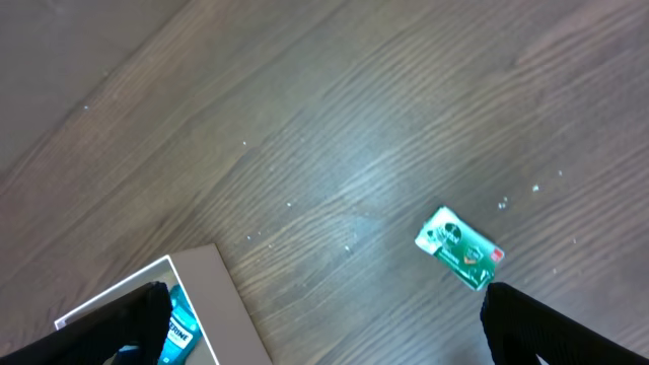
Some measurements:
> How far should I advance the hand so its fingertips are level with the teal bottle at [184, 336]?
~24.0 centimeters
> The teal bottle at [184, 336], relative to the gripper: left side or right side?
left
